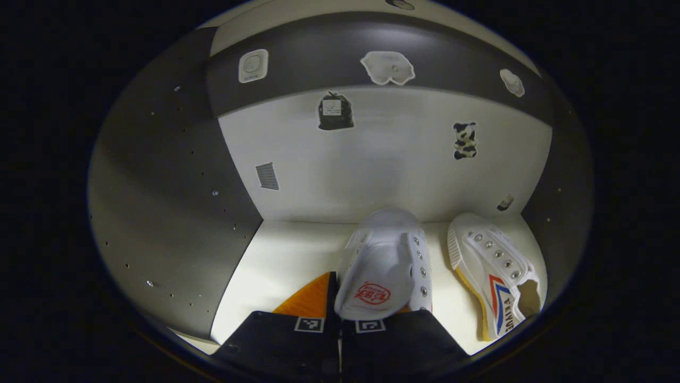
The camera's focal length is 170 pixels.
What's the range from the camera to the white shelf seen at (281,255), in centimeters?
approx. 21.0 cm
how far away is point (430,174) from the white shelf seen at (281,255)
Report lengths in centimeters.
approx. 22.4 cm
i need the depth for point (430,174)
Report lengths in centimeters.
approx. 17.6 cm
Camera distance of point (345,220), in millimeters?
approx. 247 mm
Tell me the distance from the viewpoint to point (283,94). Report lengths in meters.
approx. 0.133 m
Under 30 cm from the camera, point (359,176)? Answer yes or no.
yes
